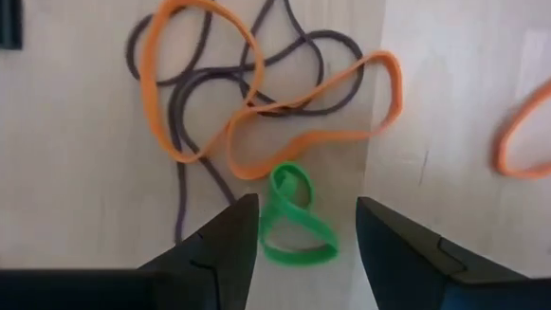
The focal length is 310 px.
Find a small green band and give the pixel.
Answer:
(294, 220)

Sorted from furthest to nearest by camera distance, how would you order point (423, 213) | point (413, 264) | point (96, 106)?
point (96, 106) > point (423, 213) > point (413, 264)

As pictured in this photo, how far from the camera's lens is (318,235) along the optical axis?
12.1 centimetres

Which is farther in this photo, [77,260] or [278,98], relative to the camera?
[77,260]

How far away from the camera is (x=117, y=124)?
0.460ft

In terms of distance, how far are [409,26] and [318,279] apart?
0.103m

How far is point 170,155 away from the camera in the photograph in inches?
5.23

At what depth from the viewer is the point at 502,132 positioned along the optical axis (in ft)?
0.347

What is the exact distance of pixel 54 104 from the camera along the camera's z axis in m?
0.147

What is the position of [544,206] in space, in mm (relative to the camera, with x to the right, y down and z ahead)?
(94, 18, 104)

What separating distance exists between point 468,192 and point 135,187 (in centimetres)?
13.7

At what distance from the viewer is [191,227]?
13.5 centimetres

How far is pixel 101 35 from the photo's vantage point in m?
0.139

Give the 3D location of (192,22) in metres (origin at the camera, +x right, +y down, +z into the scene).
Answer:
(-0.035, -0.055, 0.128)

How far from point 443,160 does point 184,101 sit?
104 mm

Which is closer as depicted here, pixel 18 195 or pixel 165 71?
pixel 165 71

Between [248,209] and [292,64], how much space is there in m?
0.060

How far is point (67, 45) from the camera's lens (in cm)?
14.4
